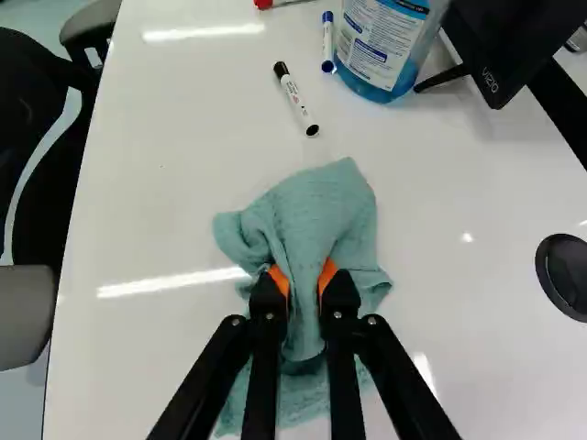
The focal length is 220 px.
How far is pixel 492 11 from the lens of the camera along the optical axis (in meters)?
0.213

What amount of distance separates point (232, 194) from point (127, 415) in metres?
0.207

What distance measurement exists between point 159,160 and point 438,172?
322 mm

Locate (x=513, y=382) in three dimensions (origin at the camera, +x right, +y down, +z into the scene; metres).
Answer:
(0.180, 0.132, 0.181)

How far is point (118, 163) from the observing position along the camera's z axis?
24.8 centimetres

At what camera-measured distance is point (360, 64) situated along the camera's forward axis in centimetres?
25.8

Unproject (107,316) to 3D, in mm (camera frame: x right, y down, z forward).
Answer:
(-174, 78, 193)

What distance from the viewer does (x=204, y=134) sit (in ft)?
0.868

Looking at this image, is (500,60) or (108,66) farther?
(108,66)

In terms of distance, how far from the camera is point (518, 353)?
18.9 centimetres

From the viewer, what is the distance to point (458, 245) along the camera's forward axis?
22.3 cm

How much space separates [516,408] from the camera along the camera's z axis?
0.174m

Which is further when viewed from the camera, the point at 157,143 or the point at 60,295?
the point at 157,143

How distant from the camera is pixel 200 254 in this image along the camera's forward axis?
214mm

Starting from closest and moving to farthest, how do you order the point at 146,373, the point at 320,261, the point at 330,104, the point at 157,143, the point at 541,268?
the point at 320,261
the point at 146,373
the point at 541,268
the point at 157,143
the point at 330,104

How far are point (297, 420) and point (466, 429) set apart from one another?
0.459 ft

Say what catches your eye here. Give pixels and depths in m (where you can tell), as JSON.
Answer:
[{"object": "monitor", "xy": [523, 37], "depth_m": 0.190}, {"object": "round black disc", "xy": [564, 275]}, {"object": "blue-capped marker", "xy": [327, 41], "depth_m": 0.306}, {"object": "towel", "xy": [316, 206], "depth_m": 0.144}, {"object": "black-capped marker", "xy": [296, 99], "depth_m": 0.273}]

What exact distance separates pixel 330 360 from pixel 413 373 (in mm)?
36
